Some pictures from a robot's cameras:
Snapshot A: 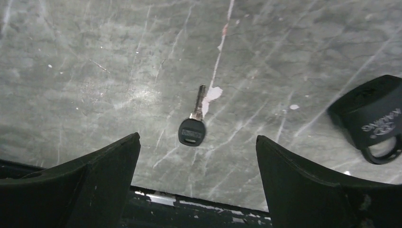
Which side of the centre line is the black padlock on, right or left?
right
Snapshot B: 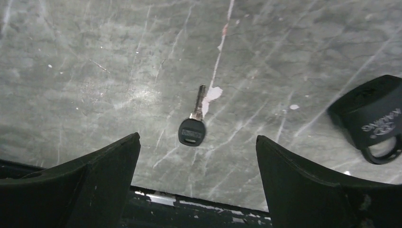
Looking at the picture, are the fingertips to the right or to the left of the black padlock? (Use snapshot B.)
left
